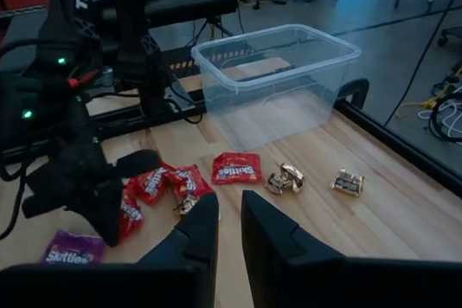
**Question:** If the picture loses rows of pixels from its bottom, does the red packet located at (236, 165) outlast the purple packet located at (73, 248)?
**Answer:** yes

**Question:** Wedging a spacer between the red packet located at (236, 165) and the purple packet located at (73, 248), should it be placed just right or left of the purple packet located at (73, 248) in the image?
**Answer:** right

**Question:** Numbering them 1 and 2 from the right in this photo, which gets number 1, the red packet located at (236, 165) or the purple packet located at (73, 248)?
**Answer:** the red packet

